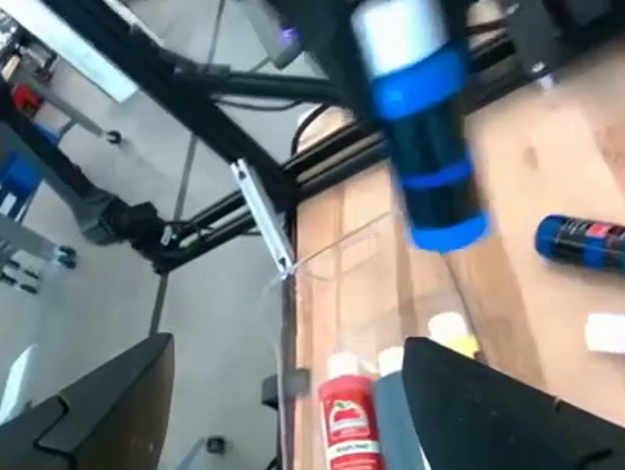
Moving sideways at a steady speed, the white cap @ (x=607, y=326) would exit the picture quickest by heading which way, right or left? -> right
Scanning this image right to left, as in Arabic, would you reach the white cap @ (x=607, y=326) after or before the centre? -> before
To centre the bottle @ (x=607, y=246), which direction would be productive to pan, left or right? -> right
